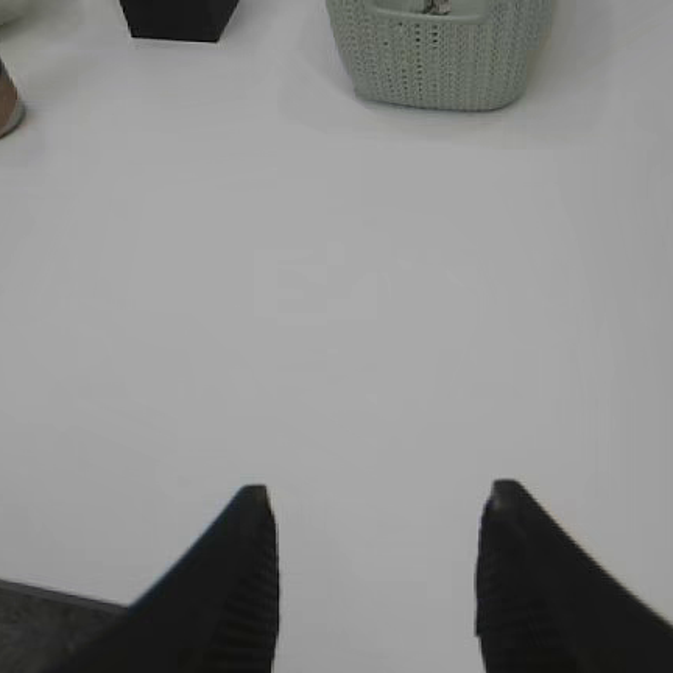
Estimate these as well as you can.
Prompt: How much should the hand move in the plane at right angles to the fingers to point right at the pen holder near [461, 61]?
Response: right 0.064 meters; up 0.035 meters

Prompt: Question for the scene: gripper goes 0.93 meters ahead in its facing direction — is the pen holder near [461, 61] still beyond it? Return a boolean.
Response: false

